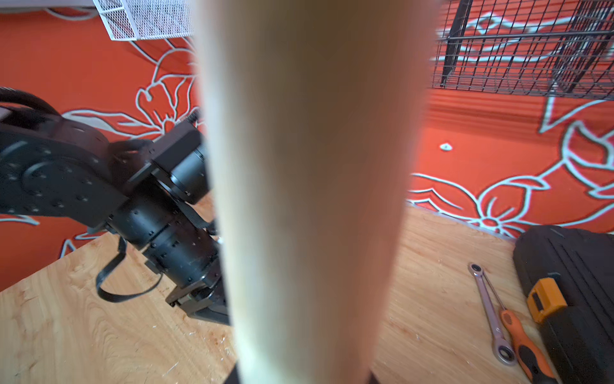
| depth reading for point (116, 340) (m) | 0.329 |
| point (183, 359) distance to camera (m) | 0.302 |
| Euclidean distance the orange-handled screwdriver at (522, 346) to the ratchet wrench at (492, 309) (m) | 0.050 |
| more distant of point (129, 220) / the orange-handled screwdriver at (522, 346) | orange-handled screwdriver at (522, 346) |
| shallower of the ratchet wrench at (492, 309) and point (442, 194) | ratchet wrench at (492, 309) |
| depth at point (118, 48) (m) | 0.479 |
